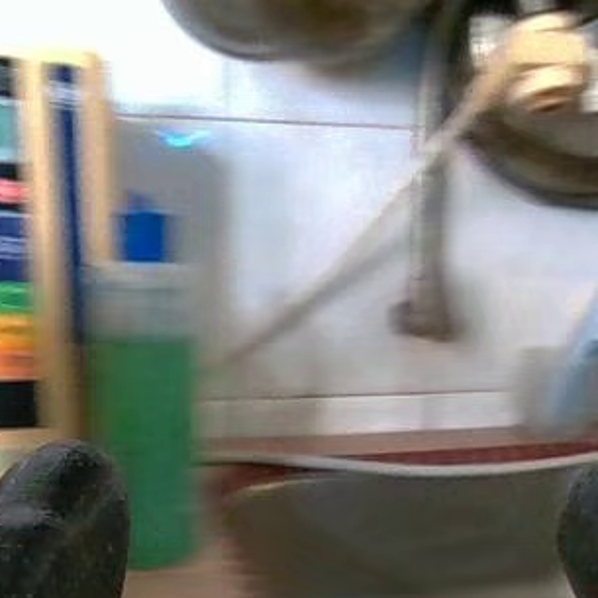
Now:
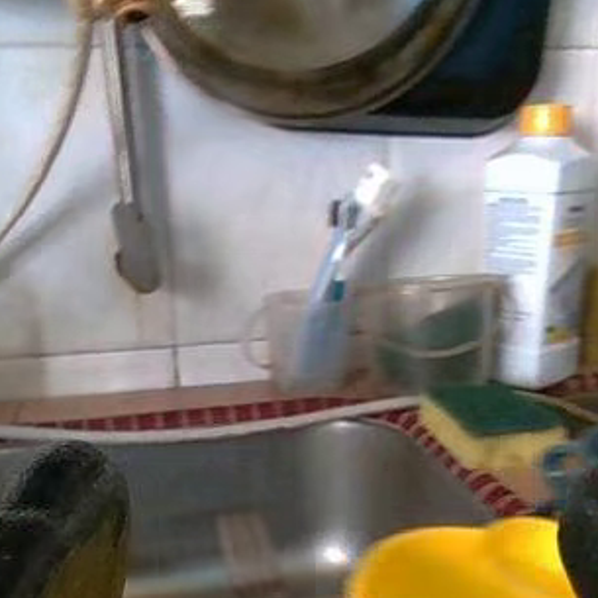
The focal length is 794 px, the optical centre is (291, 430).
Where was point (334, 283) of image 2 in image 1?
[592, 341]
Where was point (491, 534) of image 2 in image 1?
out of view
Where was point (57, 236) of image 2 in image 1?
[350, 290]
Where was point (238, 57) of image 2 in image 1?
[541, 143]
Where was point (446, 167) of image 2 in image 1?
out of view
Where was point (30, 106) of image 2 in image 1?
[344, 176]
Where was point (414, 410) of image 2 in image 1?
out of view
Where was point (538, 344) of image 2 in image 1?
out of view
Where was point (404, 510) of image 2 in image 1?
out of view
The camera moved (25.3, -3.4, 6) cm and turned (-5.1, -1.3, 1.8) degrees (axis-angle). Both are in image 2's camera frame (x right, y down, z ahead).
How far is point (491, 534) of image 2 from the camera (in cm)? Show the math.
In image 1: out of view, so can't triangulate
Estimated depth ≈ 28.5 cm
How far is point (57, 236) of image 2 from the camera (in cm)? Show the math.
In image 1: (350, 290)
Lens distortion: small
With the camera's turn undone = (350, 290) rotated by (5.1, 1.3, -1.8) degrees = (364, 213)
Parallax in x = 364 - 57 = 307 px
Pixels from centre = 364 - 291 = 73 px
Depth = (focal length × move right - pixels from centre × move ahead) / parallax = (794 × 25.3 - 73 × 6) / 307 = (20088.2 - 438) / 307 = 19650.2 / 307 = 64.0 cm
